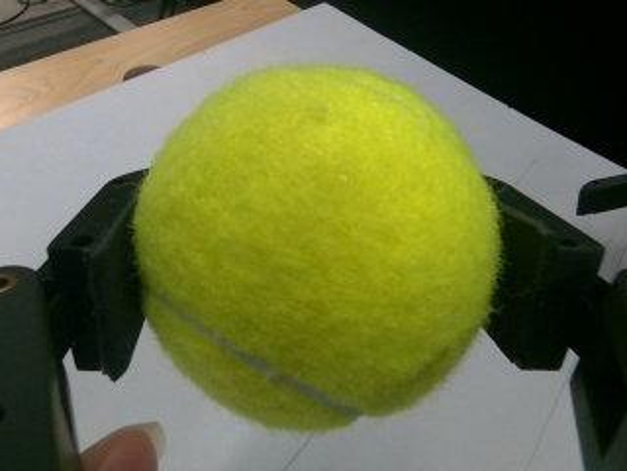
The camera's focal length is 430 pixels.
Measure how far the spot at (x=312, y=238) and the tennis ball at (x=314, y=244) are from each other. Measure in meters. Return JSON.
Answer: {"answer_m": 0.001}
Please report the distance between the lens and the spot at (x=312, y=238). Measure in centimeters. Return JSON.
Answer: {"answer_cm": 6.5}
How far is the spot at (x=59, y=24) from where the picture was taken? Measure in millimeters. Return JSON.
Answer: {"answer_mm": 1561}
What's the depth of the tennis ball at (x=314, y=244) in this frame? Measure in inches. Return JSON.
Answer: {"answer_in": 2.6}
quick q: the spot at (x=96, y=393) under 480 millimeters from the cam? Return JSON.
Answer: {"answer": true}
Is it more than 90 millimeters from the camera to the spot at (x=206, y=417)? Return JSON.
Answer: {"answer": true}
